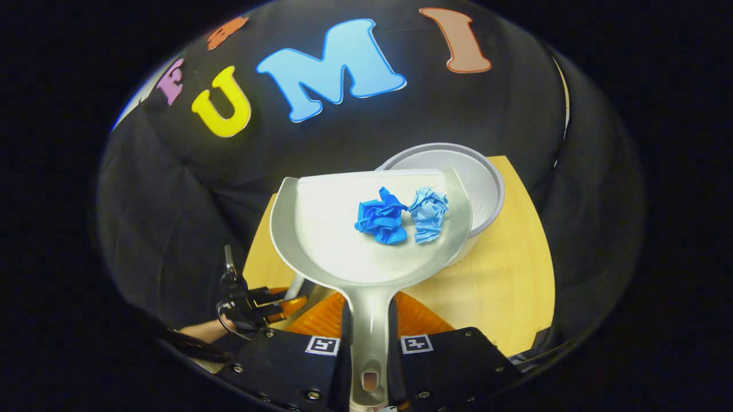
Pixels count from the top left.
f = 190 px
Query: Please tell me whether the spot at (x=429, y=121) or the spot at (x=374, y=323) is farther from the camera.
Result: the spot at (x=429, y=121)
Query: Which one is farther, camera-wise: the spot at (x=309, y=222) or the spot at (x=412, y=280)?
Result: the spot at (x=309, y=222)
Query: Let me know the depth of the spot at (x=353, y=144). (Unit: centimeters) A rough figure will do.
Result: 58 cm
Query: Depth estimate for the spot at (x=240, y=107), please. (Unit: centimeters) A rough figure will do.
Result: 41 cm
Query: Depth reading at the spot at (x=344, y=309)? (Unit: centimeters) A rough figure will do.
Result: 10 cm
